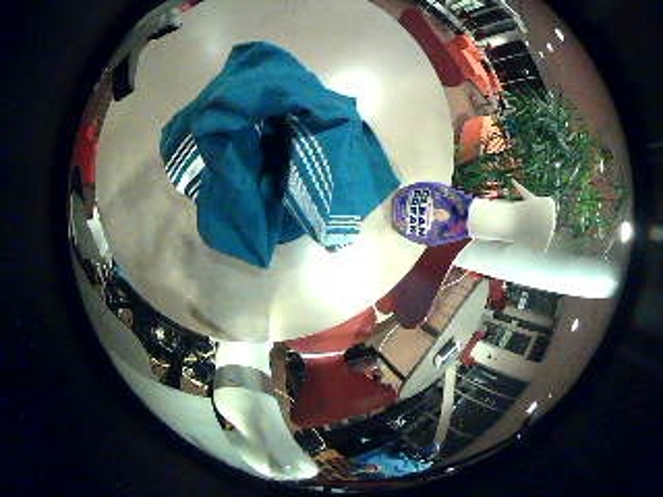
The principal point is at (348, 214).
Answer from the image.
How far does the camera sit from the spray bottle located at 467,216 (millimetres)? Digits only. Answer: 169
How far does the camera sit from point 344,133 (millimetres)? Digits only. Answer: 143
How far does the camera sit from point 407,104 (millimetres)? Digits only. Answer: 312
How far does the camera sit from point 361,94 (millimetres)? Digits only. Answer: 256
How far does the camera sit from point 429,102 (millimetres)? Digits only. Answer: 354
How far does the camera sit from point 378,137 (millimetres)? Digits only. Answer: 275
